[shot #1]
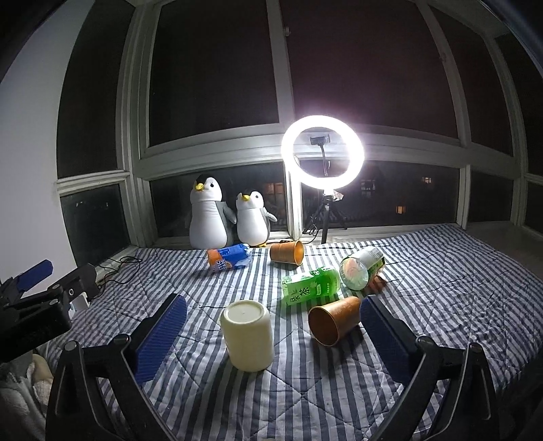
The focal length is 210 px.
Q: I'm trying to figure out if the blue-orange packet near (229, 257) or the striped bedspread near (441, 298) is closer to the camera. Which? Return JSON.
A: {"result": "striped bedspread"}
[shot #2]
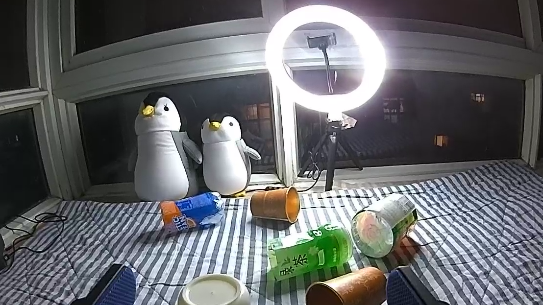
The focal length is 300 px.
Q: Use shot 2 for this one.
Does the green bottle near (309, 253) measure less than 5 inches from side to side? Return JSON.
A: {"result": true}
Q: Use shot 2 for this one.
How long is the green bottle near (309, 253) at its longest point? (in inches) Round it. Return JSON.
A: {"result_in": 5}
